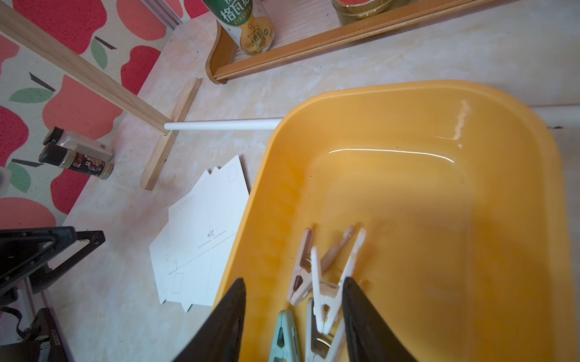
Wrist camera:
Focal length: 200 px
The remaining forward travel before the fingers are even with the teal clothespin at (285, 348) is 0.021 m.
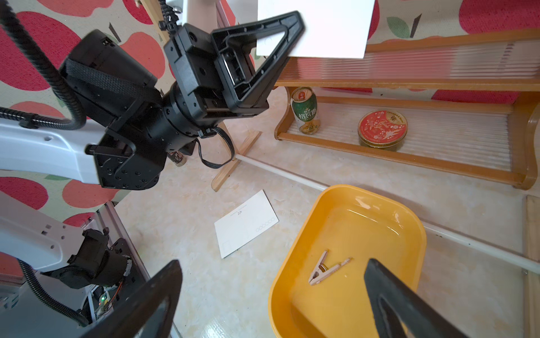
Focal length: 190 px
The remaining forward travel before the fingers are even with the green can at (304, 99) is 0.414 m.
